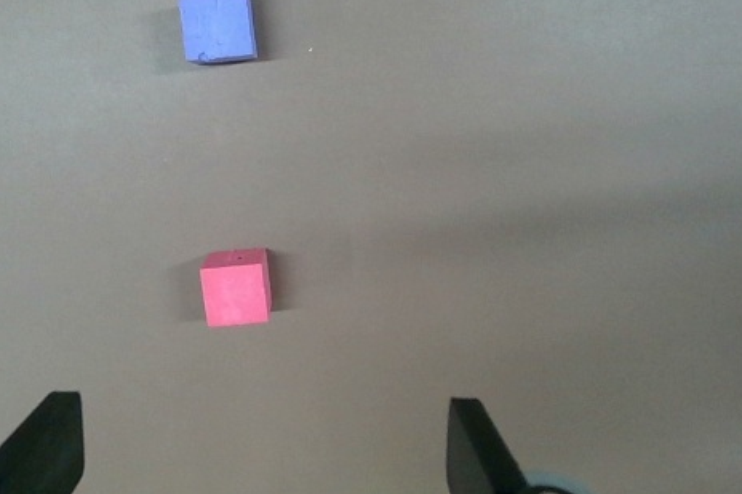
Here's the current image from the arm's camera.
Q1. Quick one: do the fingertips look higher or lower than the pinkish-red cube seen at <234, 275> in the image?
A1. lower

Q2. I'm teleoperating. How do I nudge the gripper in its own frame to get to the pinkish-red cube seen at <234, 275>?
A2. 58mm to the left, 48mm down, 423mm forward

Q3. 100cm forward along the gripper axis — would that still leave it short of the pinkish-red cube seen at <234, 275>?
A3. no

